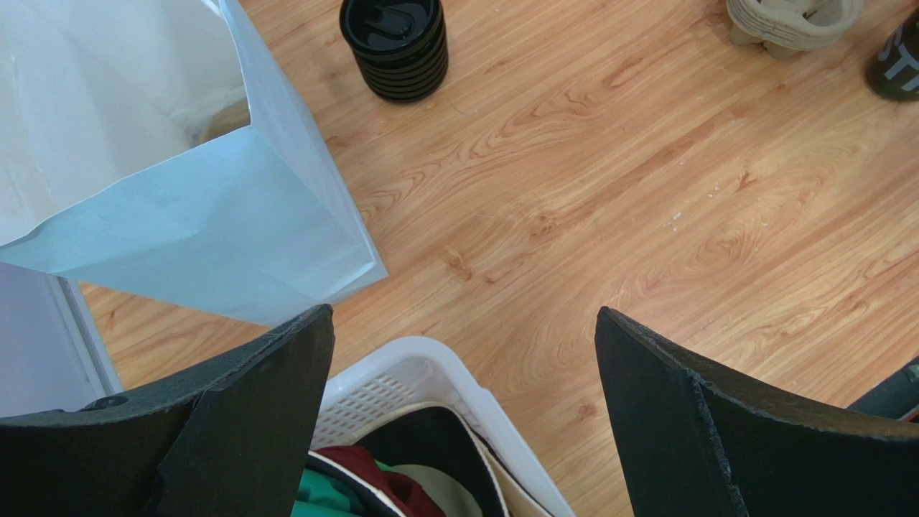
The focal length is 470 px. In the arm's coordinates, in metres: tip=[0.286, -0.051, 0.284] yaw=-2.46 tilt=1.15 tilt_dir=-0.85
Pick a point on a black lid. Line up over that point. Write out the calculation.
Black lid: at (393, 43)
Going straight down, the gripper lands at: (491, 368)
Gap right in the image ≈ -0.083 m
Gap up in the image ≈ 0.272 m
Image right, in the arm's axes = (cos(yaw), sin(yaw)) = (cos(-2.46), sin(-2.46)) = (-0.777, -0.630)
Image up, in the arm's axes = (-sin(yaw), cos(yaw)) = (0.630, -0.777)
Move = gap right × image right + gap up × image up = -0.083 × (-0.777, -0.630) + 0.272 × (0.630, -0.777) = (0.236, -0.159) m
New position = tip + move = (0.286, -0.051) + (0.236, -0.159) = (0.522, -0.210) m
Length of the move = √(0.236² + (-0.159)²) = 0.285 m
Already lined up (within 0.02 m)? 0.285 ≥ 0.02, so no
